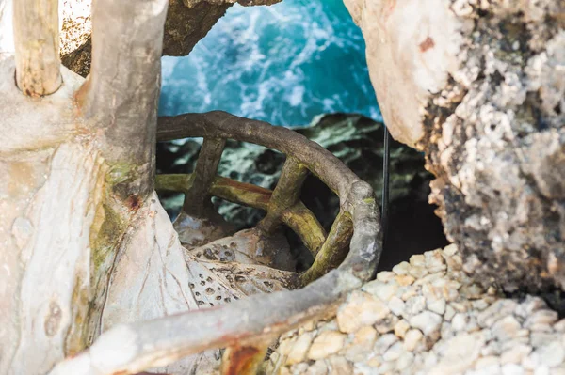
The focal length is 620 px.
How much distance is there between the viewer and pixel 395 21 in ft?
4.95

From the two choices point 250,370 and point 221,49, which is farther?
point 221,49

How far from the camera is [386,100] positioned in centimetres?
164

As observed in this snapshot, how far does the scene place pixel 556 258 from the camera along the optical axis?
50.9 inches

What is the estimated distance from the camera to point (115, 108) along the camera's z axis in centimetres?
164

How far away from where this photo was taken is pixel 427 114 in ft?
4.97

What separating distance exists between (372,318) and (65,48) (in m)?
1.64

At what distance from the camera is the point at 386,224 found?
2604 mm

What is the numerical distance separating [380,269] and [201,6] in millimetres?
1749

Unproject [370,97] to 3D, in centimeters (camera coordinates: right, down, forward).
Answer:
(74, -76, 522)

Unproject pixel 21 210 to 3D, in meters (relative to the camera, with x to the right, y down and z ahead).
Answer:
(-0.69, 0.06, 1.62)

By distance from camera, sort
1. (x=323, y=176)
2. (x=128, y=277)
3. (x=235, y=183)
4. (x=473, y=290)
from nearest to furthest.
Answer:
(x=473, y=290) < (x=128, y=277) < (x=323, y=176) < (x=235, y=183)

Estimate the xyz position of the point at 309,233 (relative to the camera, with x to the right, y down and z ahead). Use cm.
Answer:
(12, 20, 273)

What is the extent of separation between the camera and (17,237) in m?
1.59

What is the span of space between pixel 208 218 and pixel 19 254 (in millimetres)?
1638

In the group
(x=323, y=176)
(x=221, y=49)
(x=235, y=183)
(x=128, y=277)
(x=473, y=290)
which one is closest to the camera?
(x=473, y=290)

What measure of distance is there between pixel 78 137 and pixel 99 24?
33cm

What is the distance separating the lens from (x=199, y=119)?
289 cm

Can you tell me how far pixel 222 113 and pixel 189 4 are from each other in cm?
51

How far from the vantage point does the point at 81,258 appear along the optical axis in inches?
64.1

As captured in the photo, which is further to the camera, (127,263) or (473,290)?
(127,263)

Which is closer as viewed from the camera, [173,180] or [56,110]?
[56,110]

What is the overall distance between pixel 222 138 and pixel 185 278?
1.09 meters
